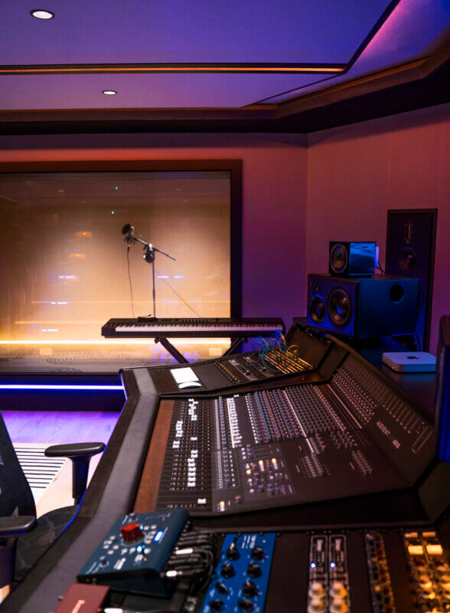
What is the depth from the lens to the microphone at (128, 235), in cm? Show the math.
Opposite edges: (127, 223), (130, 245)
True span parallel to the image plane ≈ 21.3 cm
Apparent span = √((130 − 127)² + (245 − 223)²) = 22 px
Focal length ≈ 450 px
Depth = focal length × true span / apparent span = 450 × 21.3 / 22 = 435.7 cm
